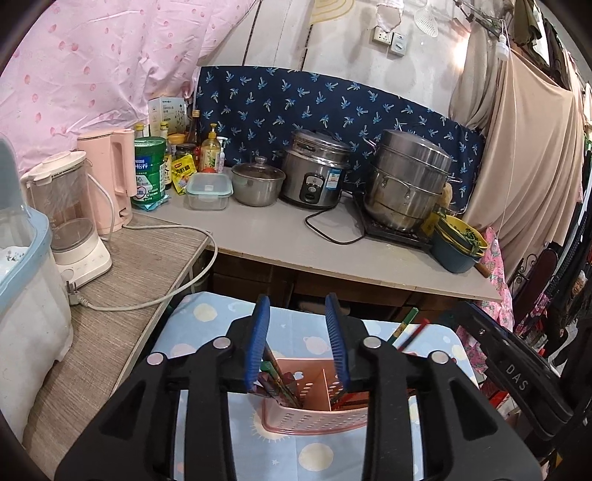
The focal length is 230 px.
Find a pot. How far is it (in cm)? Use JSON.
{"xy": [258, 182], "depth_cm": 71.5}
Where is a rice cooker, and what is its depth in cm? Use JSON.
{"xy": [315, 164], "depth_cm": 73.4}
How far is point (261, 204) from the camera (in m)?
0.77
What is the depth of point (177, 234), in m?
0.49
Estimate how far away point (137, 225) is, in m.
0.48
